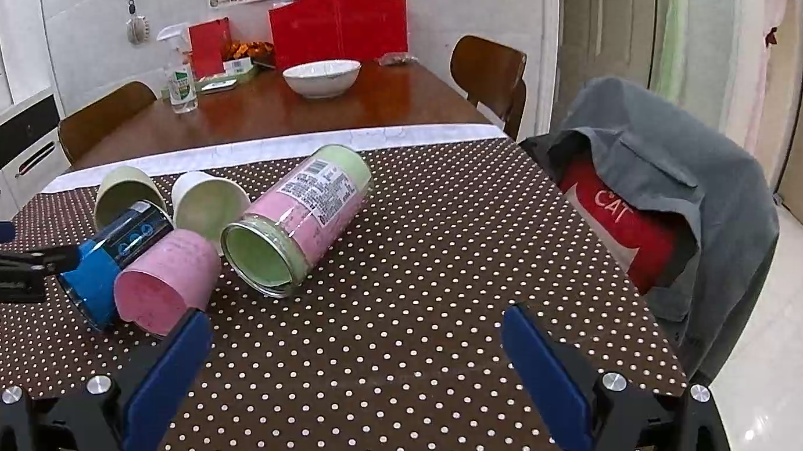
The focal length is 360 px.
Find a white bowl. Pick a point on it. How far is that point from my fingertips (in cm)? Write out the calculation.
Where the fingertips would meet: pixel (358, 307), depth ≈ 12.9 cm
White bowl: pixel (316, 78), depth ≈ 68.5 cm
Ahead = object depth - fingertip depth = 68.5 - 12.9 = 55.6 cm
Right of the fingertips ≈ -7.9 cm
Down from the fingertips ≈ -29.9 cm
Straight-line distance = sqrt(ahead^2 + right^2 + down^2) = sqrt(55.6^2 + (-7.9)^2 + (-29.9)^2) = 63.6 cm
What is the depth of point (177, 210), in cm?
28.0
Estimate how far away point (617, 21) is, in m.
1.426
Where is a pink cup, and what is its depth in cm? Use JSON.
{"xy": [174, 277], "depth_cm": 21.6}
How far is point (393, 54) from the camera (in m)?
1.010
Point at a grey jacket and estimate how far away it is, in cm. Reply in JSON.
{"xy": [662, 159], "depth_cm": 40.5}
